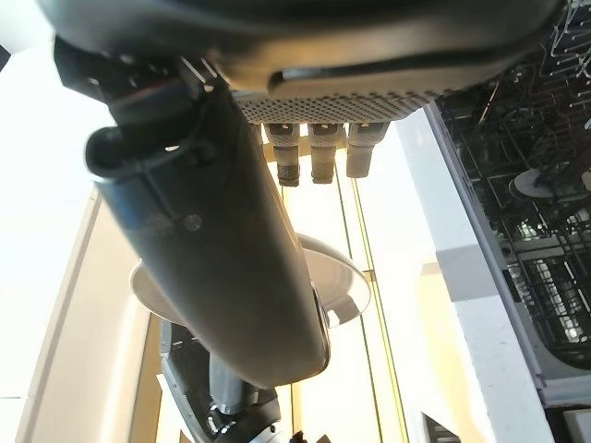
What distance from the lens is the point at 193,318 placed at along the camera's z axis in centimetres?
7.9

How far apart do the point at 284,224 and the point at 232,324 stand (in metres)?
0.034

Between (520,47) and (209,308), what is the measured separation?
0.284ft

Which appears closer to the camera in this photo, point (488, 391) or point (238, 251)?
point (238, 251)

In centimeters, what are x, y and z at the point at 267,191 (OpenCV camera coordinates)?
(-0.7, -0.9, 6.8)

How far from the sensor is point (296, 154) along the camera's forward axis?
0.497ft

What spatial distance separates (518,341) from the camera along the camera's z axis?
237 millimetres

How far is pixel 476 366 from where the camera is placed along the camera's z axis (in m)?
0.236

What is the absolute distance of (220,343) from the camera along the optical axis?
0.287 ft

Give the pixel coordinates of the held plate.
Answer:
(343, 278)

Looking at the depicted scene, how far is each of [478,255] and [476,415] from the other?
5.70 inches

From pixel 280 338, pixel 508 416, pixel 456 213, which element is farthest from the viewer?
pixel 456 213

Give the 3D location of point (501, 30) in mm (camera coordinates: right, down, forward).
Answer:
(33, -32, 44)

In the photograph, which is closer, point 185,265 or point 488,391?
point 185,265

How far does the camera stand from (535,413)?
0.211 meters

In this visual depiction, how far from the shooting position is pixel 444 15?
0.133ft

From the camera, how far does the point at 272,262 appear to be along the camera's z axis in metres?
0.075
